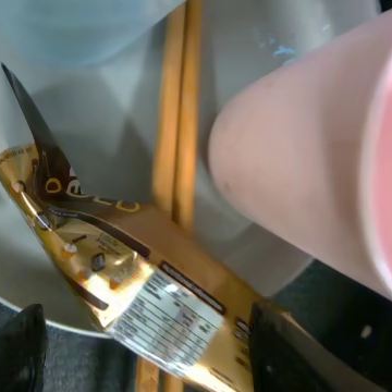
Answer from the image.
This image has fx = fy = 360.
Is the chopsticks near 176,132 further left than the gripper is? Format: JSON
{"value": false}
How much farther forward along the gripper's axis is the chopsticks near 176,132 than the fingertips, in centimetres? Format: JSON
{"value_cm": 6.1}
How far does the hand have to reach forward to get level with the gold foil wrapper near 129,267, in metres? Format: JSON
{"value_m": 0.012}
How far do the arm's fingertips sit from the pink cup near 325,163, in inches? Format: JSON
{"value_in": 2.3}
